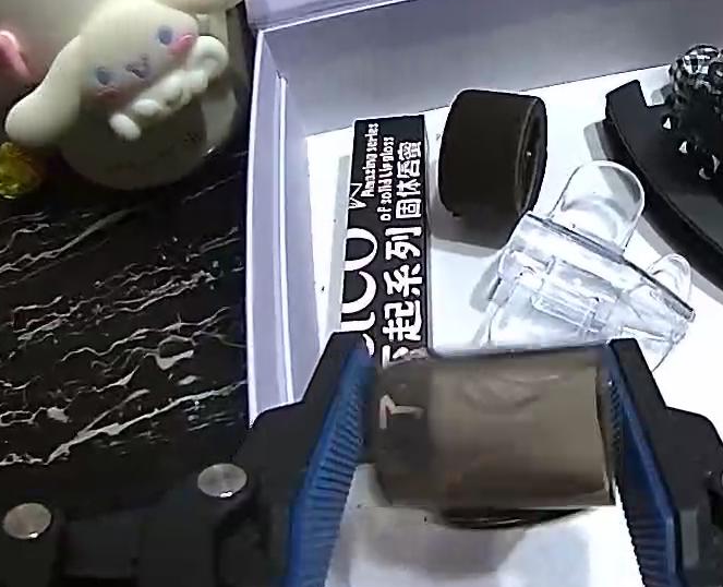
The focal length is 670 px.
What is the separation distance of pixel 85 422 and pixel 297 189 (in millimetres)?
113

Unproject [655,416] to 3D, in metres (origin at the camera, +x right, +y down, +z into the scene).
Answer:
(0.043, 0.019, 0.092)

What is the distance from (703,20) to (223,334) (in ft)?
0.710

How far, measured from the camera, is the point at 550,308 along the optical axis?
193 mm

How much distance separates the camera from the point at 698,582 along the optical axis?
6.6cm

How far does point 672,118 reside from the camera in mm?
205

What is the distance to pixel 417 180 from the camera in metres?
0.210

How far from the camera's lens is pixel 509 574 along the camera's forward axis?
6.63 inches

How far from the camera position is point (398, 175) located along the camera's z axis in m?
0.213

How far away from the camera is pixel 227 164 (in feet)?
0.880

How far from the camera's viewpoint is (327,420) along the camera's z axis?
0.101m

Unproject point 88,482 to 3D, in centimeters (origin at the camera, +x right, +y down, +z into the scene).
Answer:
(-9.5, 6.7, 21.1)

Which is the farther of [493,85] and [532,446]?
[493,85]

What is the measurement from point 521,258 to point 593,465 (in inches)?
4.15

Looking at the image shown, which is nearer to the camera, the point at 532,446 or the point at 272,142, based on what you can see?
the point at 532,446

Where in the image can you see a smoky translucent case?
[494, 441]

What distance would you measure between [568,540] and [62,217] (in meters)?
0.236

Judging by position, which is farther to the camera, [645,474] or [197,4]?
[197,4]
